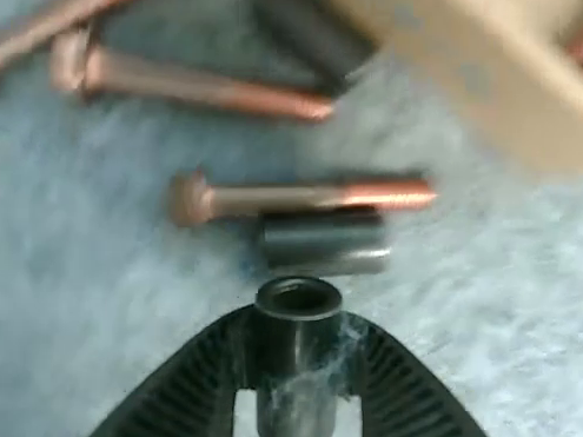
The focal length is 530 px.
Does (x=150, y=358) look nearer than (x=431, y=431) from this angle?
No

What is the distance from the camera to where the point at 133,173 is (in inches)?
6.26

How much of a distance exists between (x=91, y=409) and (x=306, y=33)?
123 mm

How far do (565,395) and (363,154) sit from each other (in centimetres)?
9.8

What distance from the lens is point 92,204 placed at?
159mm

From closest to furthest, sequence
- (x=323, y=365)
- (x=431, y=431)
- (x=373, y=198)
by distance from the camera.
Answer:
(x=431, y=431)
(x=323, y=365)
(x=373, y=198)

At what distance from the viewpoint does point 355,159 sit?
16.1 cm

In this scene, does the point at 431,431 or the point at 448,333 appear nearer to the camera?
the point at 431,431

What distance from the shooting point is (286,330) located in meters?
0.11

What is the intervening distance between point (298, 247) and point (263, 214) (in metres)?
0.01

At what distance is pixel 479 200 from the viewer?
0.16 m

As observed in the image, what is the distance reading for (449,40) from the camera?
0.12 meters

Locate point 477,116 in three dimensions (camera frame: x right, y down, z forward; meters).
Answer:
(0.053, -0.029, 0.149)

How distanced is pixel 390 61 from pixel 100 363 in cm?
12.4

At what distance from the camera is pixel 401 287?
16.0 centimetres

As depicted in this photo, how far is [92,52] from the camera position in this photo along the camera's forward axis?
14.6 cm

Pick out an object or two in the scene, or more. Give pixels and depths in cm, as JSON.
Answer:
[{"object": "dark sleeve", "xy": [293, 382], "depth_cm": 10.8}, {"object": "spare sleeve", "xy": [325, 240], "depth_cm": 14.7}]

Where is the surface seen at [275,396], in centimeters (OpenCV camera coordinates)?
(-0.3, 3.7, 11.0)
